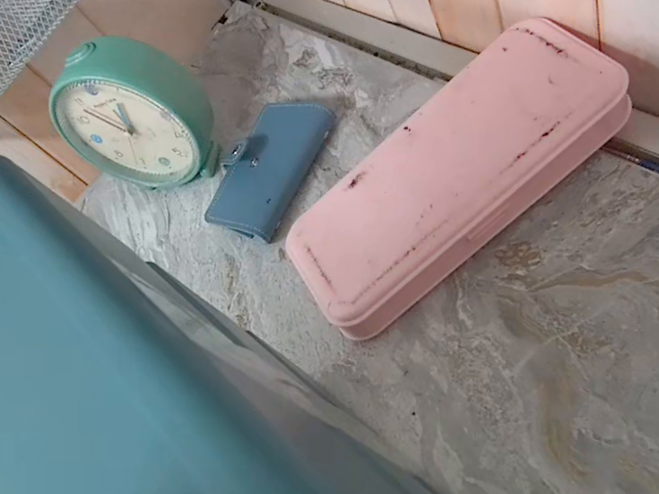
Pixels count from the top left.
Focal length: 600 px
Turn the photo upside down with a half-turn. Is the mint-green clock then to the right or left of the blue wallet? right
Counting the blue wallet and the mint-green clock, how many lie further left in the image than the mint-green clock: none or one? none
